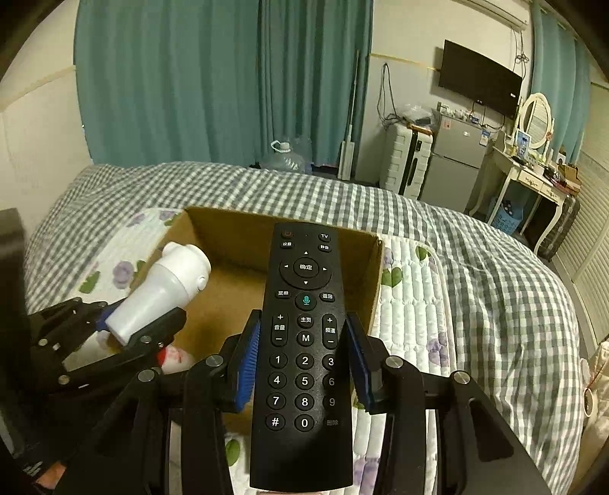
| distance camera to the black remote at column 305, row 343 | 101mm |
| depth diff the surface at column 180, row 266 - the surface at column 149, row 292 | 21mm |
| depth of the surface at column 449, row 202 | 1484mm |
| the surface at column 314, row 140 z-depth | 1908mm |
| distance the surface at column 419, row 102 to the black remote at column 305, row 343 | 1985mm |
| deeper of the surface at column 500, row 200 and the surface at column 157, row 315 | the surface at column 500, row 200 |
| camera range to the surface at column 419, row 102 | 1380mm |
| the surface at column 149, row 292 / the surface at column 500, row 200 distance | 1950mm |
